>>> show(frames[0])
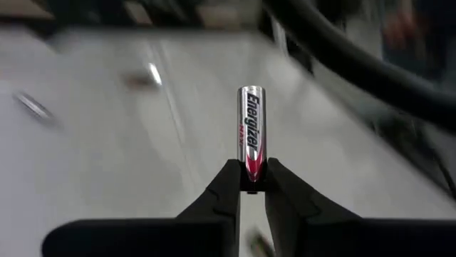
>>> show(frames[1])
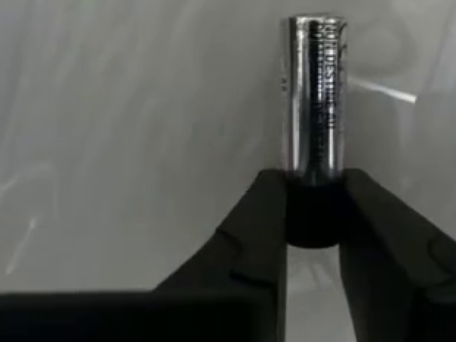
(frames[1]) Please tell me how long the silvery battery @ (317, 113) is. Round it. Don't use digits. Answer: three centimetres
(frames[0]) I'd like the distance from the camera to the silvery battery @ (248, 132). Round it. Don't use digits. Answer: eleven centimetres
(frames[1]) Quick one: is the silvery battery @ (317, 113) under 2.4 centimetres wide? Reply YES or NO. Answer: YES
